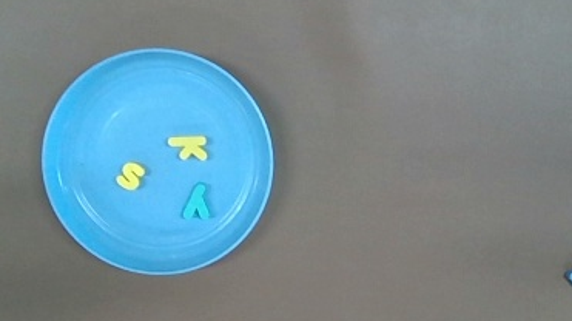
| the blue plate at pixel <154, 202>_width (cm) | 20 |
